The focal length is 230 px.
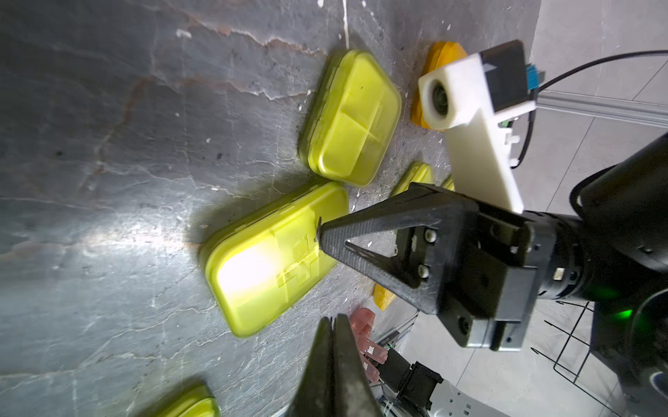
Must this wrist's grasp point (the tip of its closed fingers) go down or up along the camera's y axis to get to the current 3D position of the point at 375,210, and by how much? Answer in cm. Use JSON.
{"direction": "up", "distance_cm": 4.4}

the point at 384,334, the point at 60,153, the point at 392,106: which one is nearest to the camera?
the point at 60,153

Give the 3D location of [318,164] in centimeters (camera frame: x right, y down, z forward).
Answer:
(-0.8, -1.8, 13.2)

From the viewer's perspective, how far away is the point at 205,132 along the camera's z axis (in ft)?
0.32

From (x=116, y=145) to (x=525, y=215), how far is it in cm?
17.6

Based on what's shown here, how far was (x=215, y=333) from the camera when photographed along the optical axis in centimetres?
14.6

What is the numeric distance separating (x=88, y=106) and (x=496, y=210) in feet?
0.58

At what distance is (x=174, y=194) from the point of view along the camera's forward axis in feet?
0.33

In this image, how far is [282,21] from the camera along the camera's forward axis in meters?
0.10

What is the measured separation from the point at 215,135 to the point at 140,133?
26mm

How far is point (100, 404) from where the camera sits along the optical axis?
4.32 inches

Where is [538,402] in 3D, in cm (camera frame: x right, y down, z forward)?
(52.8, 49.1, 60.1)

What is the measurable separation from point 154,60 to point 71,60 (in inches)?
0.79

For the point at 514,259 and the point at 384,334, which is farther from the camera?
the point at 384,334

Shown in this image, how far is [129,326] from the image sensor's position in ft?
0.35

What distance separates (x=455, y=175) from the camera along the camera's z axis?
0.516 feet

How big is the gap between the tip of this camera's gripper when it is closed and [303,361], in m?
0.20

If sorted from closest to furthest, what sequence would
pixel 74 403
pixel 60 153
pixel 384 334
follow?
1. pixel 60 153
2. pixel 74 403
3. pixel 384 334

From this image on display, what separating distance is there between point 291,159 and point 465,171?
0.354 ft

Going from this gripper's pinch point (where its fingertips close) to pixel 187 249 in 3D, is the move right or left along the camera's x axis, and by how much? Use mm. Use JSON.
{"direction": "left", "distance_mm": 70}

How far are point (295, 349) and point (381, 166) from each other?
189 mm

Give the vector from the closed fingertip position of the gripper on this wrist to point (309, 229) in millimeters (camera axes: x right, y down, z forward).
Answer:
(-15, -33, 46)

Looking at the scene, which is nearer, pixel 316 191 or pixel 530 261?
pixel 530 261

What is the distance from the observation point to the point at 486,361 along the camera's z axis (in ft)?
2.20

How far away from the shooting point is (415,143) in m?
0.26

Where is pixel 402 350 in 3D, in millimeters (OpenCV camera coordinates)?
(236, 481, 791)

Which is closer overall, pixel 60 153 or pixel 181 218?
pixel 60 153
